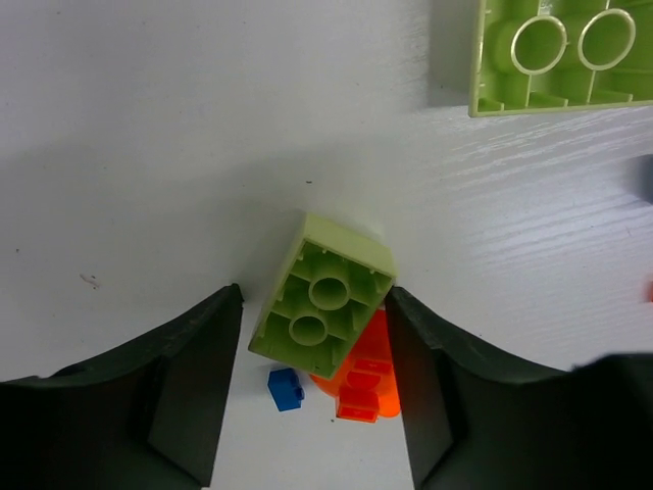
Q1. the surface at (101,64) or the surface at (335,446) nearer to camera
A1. the surface at (101,64)

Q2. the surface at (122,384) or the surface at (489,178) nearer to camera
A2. the surface at (122,384)

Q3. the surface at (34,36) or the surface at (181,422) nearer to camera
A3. the surface at (181,422)

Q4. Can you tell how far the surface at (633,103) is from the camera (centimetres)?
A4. 9.9 cm

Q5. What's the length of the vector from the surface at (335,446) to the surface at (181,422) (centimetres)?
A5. 11.9 cm

